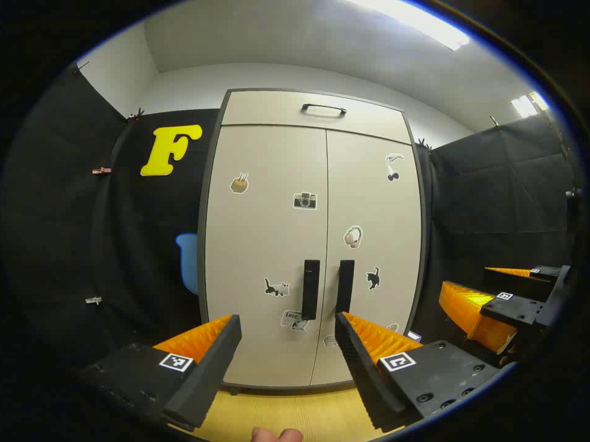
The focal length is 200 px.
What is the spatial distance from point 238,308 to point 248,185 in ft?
0.990

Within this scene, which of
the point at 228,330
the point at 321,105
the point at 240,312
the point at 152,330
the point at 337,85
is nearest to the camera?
the point at 228,330

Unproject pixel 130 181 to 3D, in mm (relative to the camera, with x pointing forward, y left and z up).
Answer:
(673, 775, 219)

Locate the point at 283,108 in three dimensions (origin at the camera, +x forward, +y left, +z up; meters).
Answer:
(0.429, 0.025, 0.327)

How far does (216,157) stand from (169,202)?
487 millimetres

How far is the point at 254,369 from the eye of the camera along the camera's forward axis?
1.193ft

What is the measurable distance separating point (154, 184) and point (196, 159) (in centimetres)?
23.4

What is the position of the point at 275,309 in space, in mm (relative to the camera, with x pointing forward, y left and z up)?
(382, 41, -217)

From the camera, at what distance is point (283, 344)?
14.82 inches

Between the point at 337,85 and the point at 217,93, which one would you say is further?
the point at 337,85

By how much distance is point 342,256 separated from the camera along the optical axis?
0.403m

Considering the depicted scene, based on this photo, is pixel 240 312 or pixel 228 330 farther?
pixel 240 312

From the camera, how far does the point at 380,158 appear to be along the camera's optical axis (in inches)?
17.12

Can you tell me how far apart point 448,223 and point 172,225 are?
53.66 inches

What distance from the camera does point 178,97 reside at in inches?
32.12

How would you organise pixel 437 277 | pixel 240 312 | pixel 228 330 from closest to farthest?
pixel 228 330, pixel 240 312, pixel 437 277

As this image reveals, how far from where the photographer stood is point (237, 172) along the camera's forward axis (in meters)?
0.399

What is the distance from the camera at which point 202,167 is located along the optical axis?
0.763 metres

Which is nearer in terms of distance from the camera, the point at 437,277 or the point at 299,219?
the point at 299,219

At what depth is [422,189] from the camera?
43.4 cm

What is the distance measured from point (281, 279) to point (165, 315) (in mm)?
728

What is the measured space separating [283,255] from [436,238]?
3.157 feet

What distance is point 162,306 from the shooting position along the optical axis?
2.194 feet
